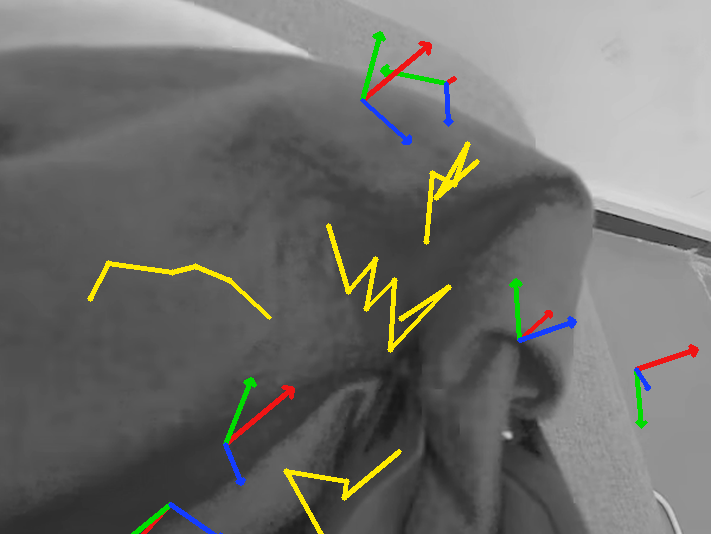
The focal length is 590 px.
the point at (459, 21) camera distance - 0.576 metres
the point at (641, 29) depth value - 0.584 metres
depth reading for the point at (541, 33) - 0.589 metres
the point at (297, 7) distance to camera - 0.322 metres
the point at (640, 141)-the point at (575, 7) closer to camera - the point at (575, 7)
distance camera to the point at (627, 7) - 0.563 metres
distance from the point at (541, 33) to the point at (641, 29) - 0.112 metres
